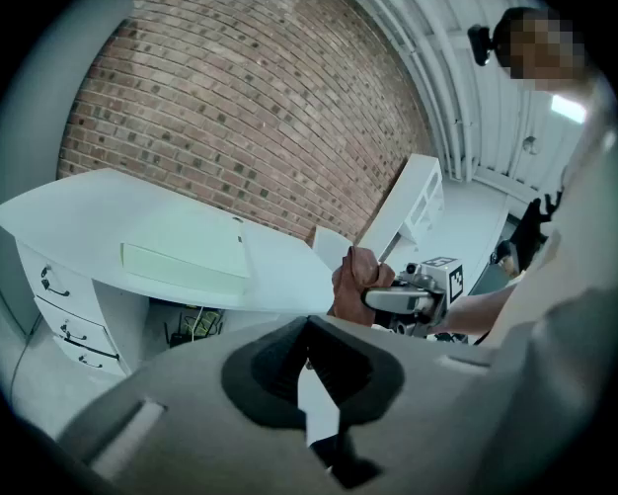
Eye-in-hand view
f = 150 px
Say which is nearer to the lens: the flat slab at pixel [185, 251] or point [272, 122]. Looks like the flat slab at pixel [185, 251].
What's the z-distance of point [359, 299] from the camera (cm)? Point [359, 299] sits about 19.0 centimeters away.
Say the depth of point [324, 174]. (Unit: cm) I'd estimate 90.2 centimeters.
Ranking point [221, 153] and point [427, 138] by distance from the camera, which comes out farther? Point [427, 138] is farther.
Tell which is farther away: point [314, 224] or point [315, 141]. Point [314, 224] is deeper.
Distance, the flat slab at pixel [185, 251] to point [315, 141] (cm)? I get 86.3 centimeters.
